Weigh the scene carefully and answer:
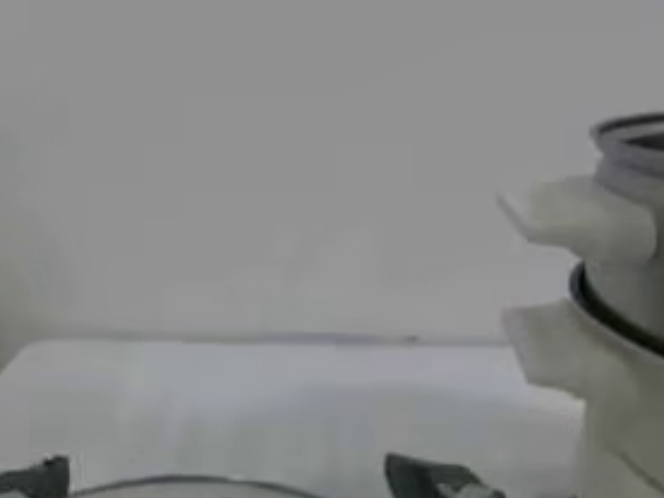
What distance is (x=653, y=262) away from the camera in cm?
31.8

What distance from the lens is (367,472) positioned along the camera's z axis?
1.657 ft

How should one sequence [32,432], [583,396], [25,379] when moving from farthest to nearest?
[25,379] > [32,432] > [583,396]

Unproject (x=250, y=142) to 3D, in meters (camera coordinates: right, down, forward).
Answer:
(-0.074, -0.092, 0.694)

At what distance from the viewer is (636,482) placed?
33.7cm

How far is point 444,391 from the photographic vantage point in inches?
24.90

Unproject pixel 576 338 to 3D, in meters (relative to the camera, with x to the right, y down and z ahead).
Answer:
(0.099, 0.038, 0.352)

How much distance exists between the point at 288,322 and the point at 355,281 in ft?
0.234

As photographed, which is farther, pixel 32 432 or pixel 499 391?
pixel 499 391

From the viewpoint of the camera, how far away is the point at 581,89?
0.692m

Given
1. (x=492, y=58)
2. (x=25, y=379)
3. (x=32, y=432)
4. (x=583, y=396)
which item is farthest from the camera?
(x=492, y=58)

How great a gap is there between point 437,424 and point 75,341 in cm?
34.4

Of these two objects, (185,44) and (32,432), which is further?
(185,44)

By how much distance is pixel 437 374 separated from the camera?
664 mm

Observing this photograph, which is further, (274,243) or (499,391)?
(274,243)

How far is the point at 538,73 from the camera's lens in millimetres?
688

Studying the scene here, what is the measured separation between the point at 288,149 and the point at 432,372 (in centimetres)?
22.3

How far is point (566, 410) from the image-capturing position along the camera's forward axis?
1.990 ft

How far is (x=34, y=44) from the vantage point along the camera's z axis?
0.668 meters

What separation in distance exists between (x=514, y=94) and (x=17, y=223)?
44.8 centimetres

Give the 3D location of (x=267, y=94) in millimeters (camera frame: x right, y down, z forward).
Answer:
(-58, -131, 685)

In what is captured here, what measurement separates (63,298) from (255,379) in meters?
0.216

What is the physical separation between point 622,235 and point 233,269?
1.464 ft
